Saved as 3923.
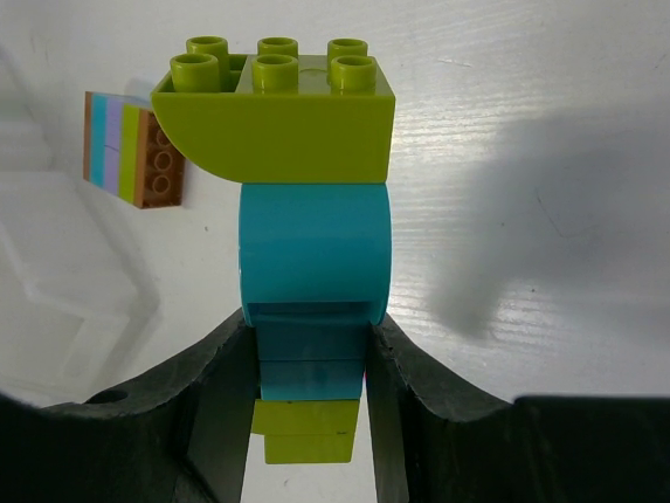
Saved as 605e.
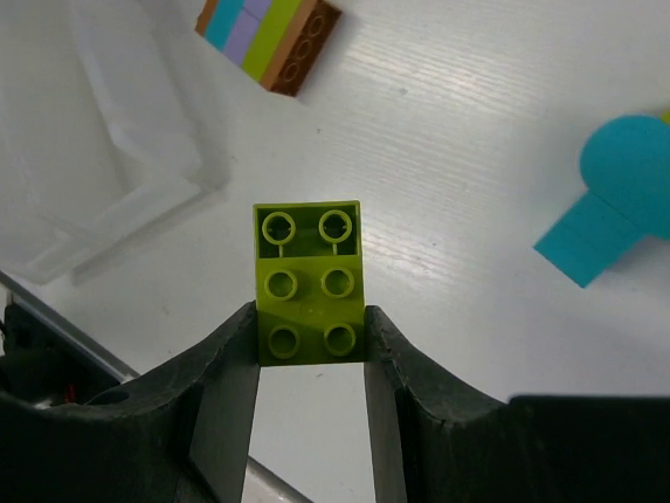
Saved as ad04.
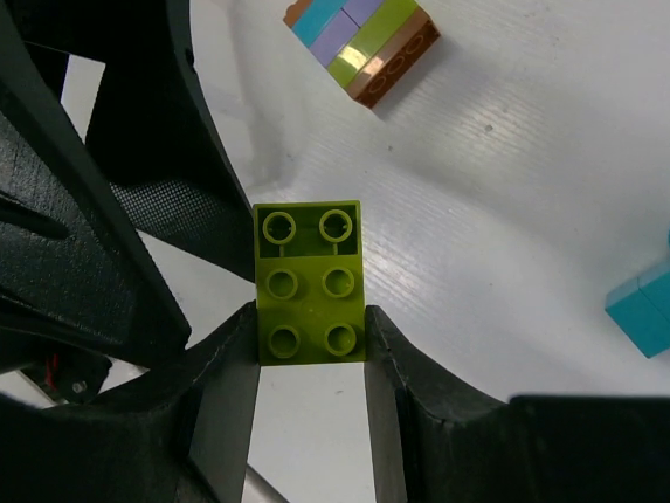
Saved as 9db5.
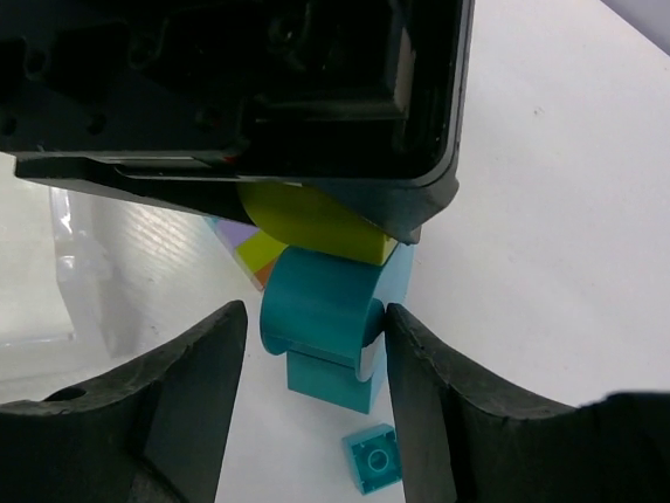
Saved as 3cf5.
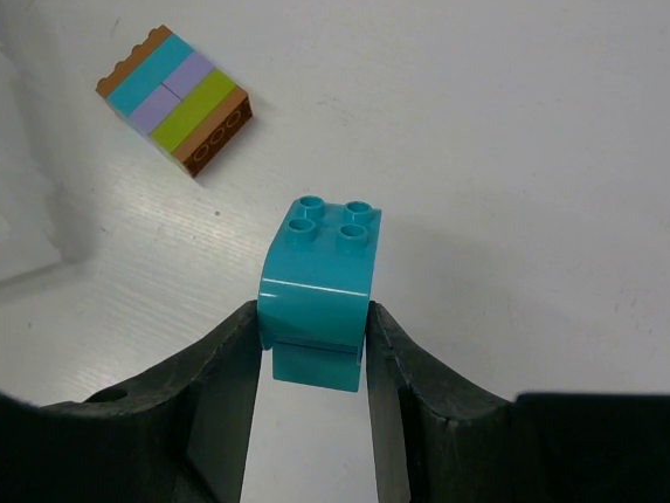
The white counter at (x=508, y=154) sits 333 mm from the camera.
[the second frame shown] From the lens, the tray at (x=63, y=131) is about 386 mm away.
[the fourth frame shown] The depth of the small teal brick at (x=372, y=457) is 284 mm.
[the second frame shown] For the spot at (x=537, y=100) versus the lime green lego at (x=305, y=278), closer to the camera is the lime green lego at (x=305, y=278).
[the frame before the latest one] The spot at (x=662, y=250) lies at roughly 380 mm from the camera.
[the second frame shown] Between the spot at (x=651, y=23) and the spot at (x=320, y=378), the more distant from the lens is the spot at (x=320, y=378).
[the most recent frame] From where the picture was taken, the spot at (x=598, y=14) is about 356 mm away.
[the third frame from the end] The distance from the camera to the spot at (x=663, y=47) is 239 mm.
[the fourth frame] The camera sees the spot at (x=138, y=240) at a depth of 289 mm.
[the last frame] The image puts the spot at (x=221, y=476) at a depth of 94 mm.
